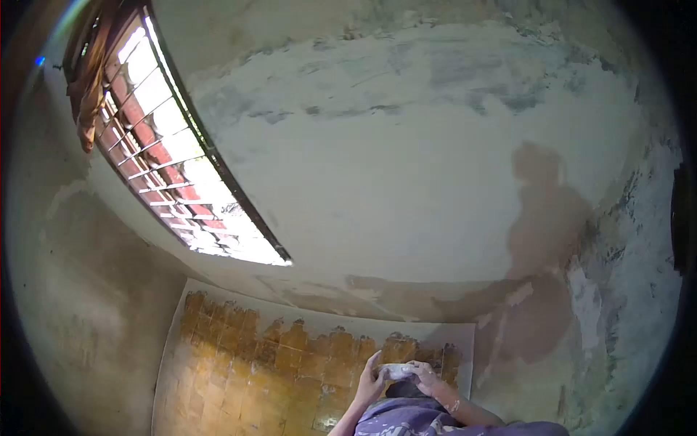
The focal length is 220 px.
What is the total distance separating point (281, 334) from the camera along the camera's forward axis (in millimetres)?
1547

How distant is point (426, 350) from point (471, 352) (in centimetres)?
35.0

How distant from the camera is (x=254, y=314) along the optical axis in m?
1.664

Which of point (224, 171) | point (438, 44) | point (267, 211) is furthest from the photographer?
point (267, 211)

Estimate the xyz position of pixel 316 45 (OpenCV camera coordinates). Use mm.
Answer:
(-47, -252, 249)

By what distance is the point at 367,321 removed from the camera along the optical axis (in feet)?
5.110

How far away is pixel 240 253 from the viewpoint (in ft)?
3.272

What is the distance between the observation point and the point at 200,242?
110.5 centimetres

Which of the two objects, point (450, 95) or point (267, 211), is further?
point (267, 211)

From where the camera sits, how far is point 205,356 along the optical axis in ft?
4.582

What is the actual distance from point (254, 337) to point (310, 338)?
1.686 feet

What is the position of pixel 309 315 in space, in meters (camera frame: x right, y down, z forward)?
(-0.306, 0.754, 1.620)

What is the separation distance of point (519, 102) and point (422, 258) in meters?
0.547

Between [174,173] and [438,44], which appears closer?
[438,44]

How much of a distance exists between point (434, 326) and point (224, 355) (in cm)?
172.9

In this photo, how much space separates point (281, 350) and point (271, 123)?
166.1 centimetres

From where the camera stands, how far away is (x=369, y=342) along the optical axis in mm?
1408

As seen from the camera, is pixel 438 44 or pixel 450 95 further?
pixel 450 95

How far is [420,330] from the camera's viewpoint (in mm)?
1464

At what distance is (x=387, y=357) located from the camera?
1.331 metres

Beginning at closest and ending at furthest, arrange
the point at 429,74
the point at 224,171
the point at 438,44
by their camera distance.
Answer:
the point at 438,44 → the point at 429,74 → the point at 224,171

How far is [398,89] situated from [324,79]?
4.51 inches

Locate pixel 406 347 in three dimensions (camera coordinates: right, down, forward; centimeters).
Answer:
(40.9, 90.8, 136.2)
